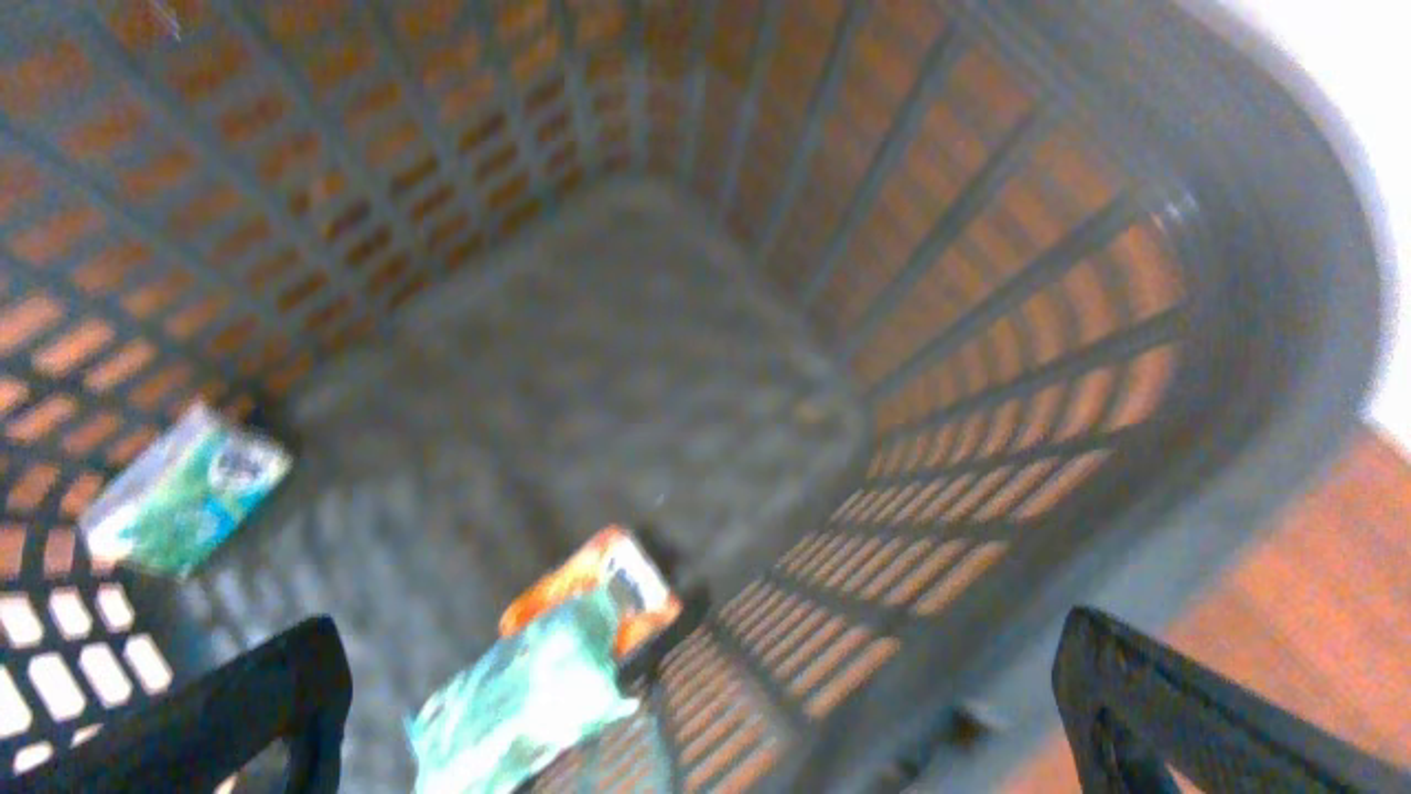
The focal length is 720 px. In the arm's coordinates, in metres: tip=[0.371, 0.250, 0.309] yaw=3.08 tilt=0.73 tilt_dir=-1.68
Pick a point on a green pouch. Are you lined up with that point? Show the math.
Green pouch: pixel (536, 698)
Where the gripper would land, going straight down: (677, 615)
Error right in the picture ≈ -0.059 m
Error up in the picture ≈ -0.033 m
Picture right, in the arm's axes = (cos(yaw), sin(yaw)) = (cos(3.08), sin(3.08)) = (-0.998, 0.062)
Picture up, in the arm's axes = (-sin(yaw), cos(yaw)) = (-0.062, -0.998)
Move = error right × picture right + error up × picture up = -0.059 × (-0.998, 0.062) + (-0.033) × (-0.062, -0.998) = (0.061, 0.029) m
Target = tip + move = (0.371, 0.250) + (0.061, 0.029) = (0.432, 0.279) m
Distance to move = √(0.061² + 0.029²) = 0.068 m
Lined up (within 0.02 m)? 0.068 ≥ 0.02, so no
